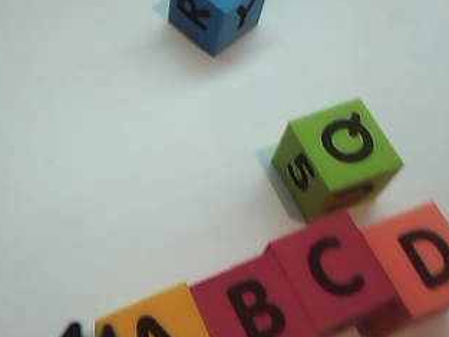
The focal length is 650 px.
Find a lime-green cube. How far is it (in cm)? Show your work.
Location: (336, 158)
Edge pixels: (286, 186), (380, 129)
Size in the image = √((380 - 286)² + (186 - 129)²) = 110 px
Physical size ≈ 6.9 cm
Distance from the camera = focal length × physical size / size in the image = 650 × 6.9 / 110 = 40.8 cm
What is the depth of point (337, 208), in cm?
41.0
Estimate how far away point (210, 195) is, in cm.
42.0
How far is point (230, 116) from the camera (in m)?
0.454
